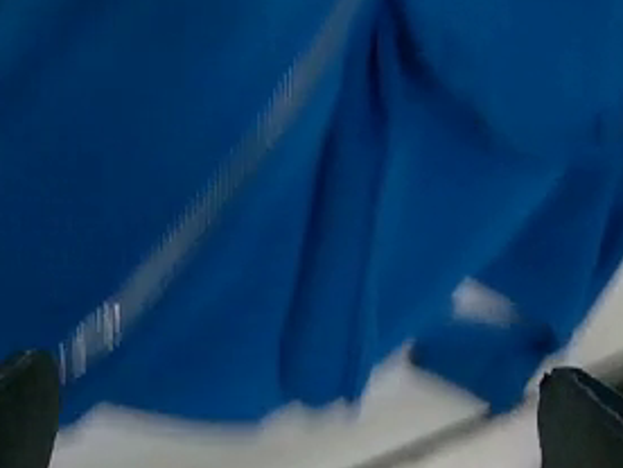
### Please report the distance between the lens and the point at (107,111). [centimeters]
Around 22.8 cm.

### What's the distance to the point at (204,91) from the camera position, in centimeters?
Around 23.0 cm.

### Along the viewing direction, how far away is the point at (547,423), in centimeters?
Around 14.1 cm.

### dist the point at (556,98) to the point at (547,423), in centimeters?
Around 24.3 cm.

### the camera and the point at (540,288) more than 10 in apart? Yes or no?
Yes.

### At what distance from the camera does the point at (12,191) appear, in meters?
Around 0.230 m.

